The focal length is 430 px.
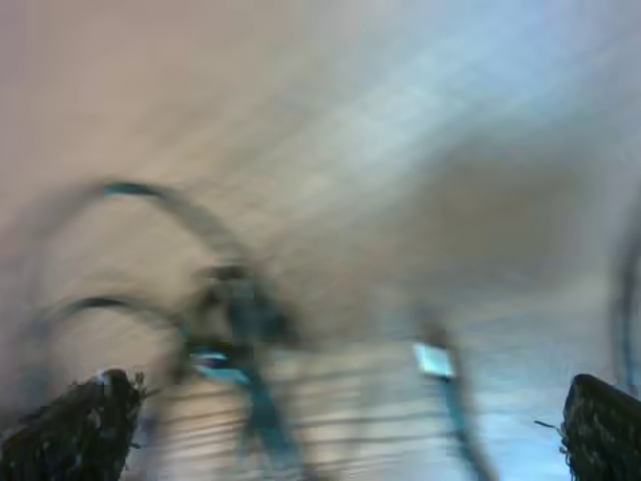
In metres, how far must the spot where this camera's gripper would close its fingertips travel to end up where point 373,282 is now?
0.086

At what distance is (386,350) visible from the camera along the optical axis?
0.180m

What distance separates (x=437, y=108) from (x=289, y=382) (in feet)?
0.444

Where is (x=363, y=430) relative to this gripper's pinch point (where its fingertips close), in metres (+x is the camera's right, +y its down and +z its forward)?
(0.012, 0.050, 0.096)

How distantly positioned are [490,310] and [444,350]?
25mm

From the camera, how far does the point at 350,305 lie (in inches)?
7.22

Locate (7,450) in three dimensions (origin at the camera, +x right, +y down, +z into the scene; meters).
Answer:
(-0.044, 0.030, 0.065)

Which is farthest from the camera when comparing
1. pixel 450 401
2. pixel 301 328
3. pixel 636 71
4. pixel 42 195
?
pixel 42 195

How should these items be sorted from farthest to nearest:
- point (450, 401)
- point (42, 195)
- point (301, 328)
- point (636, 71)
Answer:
point (42, 195)
point (301, 328)
point (450, 401)
point (636, 71)

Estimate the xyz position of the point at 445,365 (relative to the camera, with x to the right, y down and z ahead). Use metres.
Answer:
(0.051, 0.051, 0.172)

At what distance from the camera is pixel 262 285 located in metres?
0.198

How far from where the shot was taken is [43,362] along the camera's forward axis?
0.860 ft

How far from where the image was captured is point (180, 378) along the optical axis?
225 millimetres

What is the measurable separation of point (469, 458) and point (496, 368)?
4.3 cm

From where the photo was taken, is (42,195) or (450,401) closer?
(450,401)

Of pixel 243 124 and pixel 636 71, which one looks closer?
pixel 636 71

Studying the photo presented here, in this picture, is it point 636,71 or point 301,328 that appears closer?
point 636,71

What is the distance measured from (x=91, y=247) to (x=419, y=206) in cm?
17.1

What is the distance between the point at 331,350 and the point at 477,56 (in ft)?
0.430

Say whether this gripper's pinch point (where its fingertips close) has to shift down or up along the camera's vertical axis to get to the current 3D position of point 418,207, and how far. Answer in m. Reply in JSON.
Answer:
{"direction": "up", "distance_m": 0.047}

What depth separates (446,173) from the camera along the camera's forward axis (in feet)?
0.523

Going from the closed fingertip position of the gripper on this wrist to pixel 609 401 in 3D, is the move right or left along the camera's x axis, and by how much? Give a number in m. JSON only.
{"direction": "right", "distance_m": 0.047}

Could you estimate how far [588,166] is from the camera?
0.462 feet

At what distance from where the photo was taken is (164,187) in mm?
209

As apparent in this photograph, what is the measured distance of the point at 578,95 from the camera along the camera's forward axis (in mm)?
139

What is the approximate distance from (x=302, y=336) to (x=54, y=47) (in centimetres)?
18.4

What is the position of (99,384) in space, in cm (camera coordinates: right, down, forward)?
(-4.2, 2.8, 8.7)
